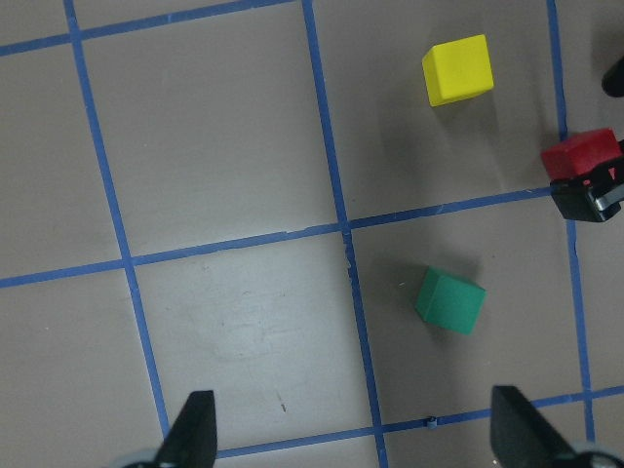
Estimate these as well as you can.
> How far must I push the gripper forward so the fingertips line up with the red block at (577, 155), in millimeters?
Approx. 280 mm
> By how much, and which way, is the red block at (577, 155) off to the side of the gripper, in millimeters?
Right 233 mm
